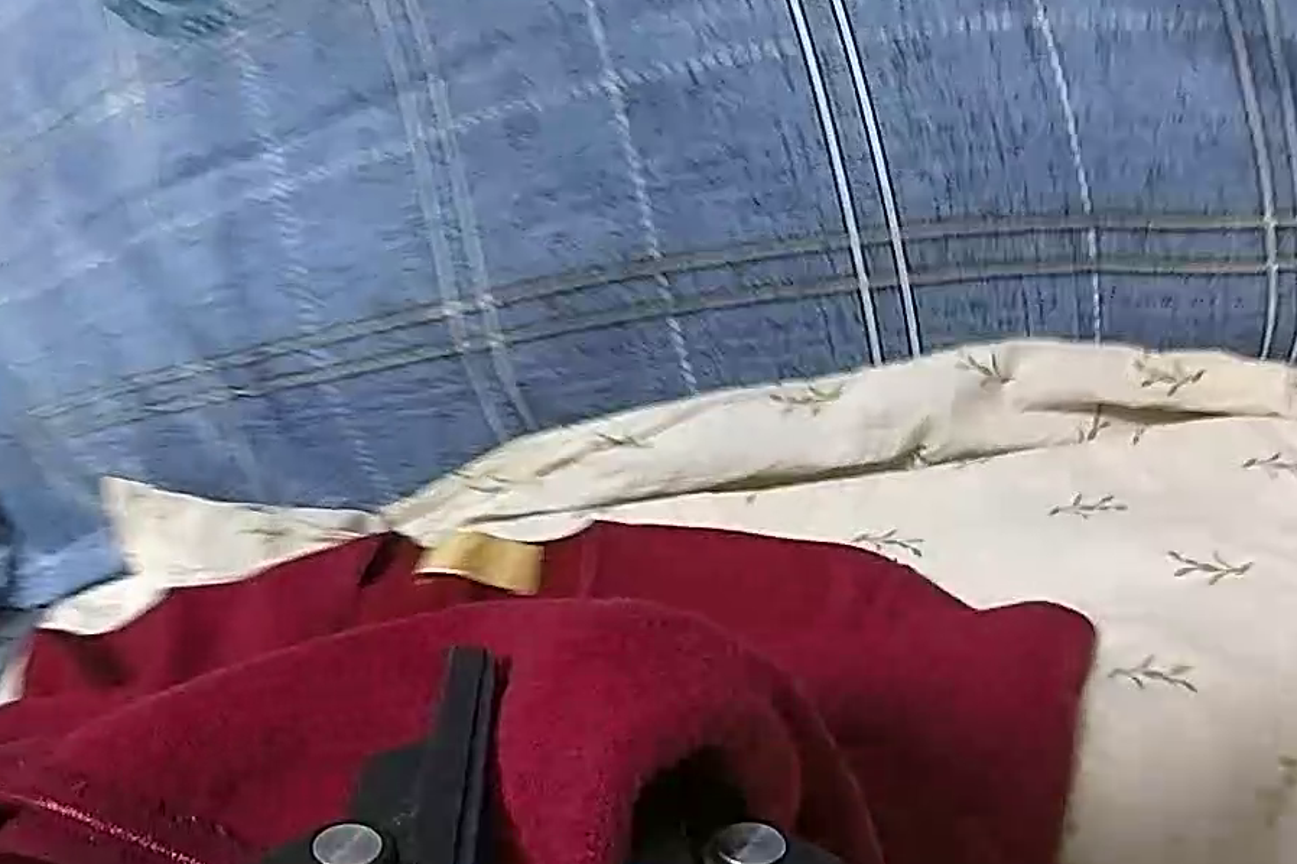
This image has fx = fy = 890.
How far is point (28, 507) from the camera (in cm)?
50.4
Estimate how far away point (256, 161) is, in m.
0.366
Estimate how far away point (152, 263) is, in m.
0.400
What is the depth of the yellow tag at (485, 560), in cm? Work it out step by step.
Physical size ~ 4.3 cm
Edge pixels: (426, 549), (541, 571)
Size in the image = sqrt((541 - 426)**2 + (571 - 549)**2) = 117 px
Distance from the camera = focal length * physical size / size in the image = 890 * 4.3 / 117 = 32.7 cm
